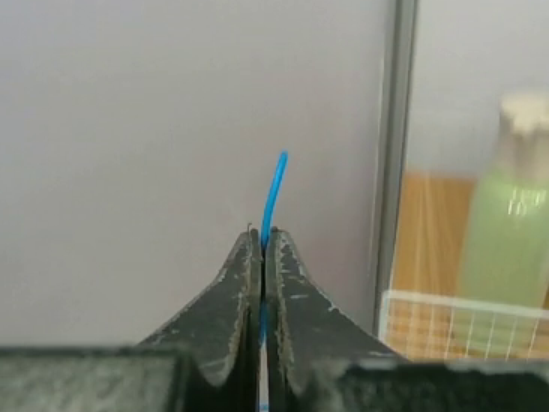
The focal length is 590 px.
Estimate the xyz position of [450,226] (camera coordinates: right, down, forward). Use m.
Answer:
(0.172, 0.020, 0.577)

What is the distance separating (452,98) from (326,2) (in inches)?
9.83

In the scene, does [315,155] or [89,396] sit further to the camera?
[315,155]

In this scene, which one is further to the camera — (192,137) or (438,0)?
(438,0)

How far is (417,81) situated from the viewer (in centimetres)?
74.0

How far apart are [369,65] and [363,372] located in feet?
2.239

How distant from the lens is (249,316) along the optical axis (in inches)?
3.67

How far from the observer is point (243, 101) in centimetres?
49.8

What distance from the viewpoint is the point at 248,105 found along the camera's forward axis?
0.504 metres

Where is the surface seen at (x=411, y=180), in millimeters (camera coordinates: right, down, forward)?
(153, -29, 655)

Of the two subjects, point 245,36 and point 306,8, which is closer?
point 245,36

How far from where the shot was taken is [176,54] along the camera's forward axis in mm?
412

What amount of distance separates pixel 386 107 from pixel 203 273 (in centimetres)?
36.4

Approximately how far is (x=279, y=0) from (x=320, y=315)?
17.85 inches

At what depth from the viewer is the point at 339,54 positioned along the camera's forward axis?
619 millimetres

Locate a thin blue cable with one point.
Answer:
(276,182)

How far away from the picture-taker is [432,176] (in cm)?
66.5

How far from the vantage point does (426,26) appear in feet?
2.320
